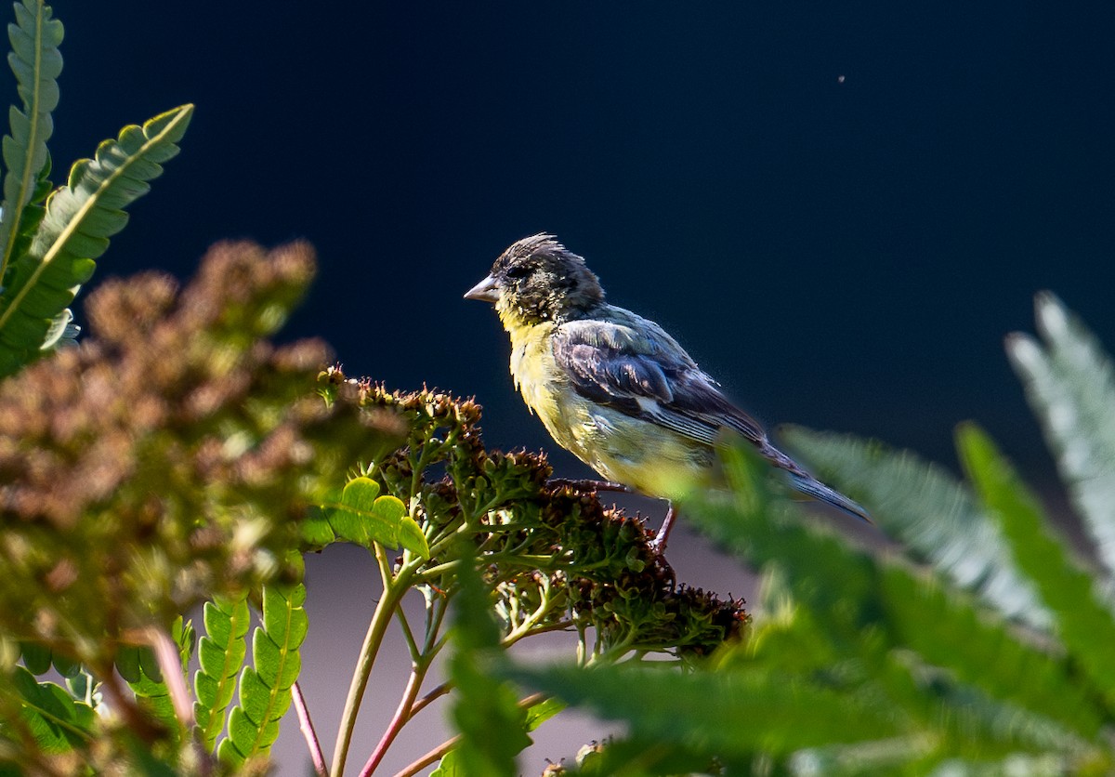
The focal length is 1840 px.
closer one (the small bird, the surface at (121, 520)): the surface at (121, 520)
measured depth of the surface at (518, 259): 41.5 cm
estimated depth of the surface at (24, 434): 15.9 cm
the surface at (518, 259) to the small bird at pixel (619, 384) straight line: 4.1 cm
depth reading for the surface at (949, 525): 15.1 cm
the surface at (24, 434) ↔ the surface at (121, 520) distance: 1.1 cm
